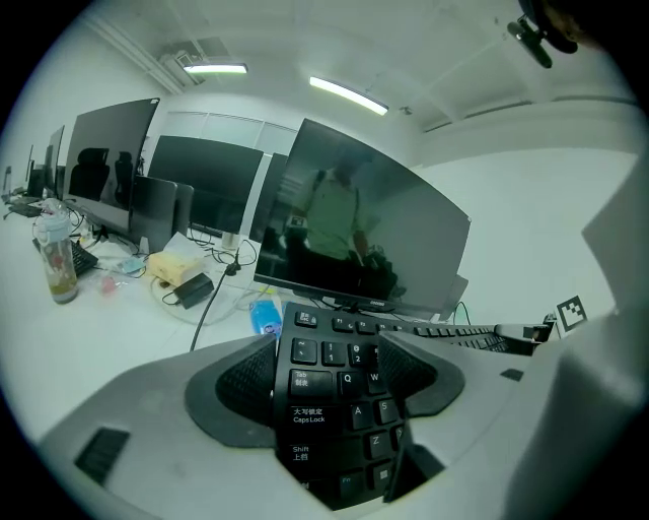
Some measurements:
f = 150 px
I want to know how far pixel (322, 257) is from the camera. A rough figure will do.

Around 32 cm.

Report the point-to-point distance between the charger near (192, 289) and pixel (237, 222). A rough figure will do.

Around 37 cm.

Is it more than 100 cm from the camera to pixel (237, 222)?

Nope.

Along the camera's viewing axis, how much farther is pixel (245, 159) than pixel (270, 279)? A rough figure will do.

Around 21 cm.

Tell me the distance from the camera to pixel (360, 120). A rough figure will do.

Around 230 cm.

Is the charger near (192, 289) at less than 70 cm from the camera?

Yep.

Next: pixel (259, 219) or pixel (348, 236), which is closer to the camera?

Pixel (348, 236).

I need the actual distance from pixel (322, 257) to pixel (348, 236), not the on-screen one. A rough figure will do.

Around 7 cm.

